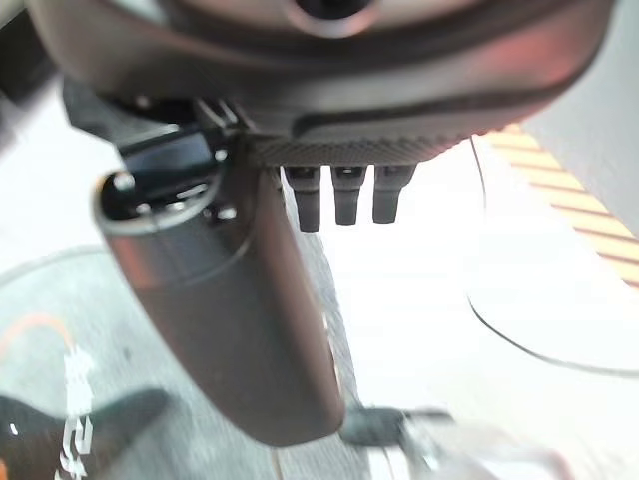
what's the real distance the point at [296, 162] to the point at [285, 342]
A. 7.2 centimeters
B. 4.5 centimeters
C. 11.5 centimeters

B

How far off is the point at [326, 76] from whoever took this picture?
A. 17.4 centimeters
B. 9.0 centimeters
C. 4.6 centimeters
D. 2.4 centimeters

C

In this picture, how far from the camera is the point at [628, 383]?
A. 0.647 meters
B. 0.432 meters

B

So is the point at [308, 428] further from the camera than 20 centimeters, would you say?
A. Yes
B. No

B

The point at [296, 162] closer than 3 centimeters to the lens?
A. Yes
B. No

B

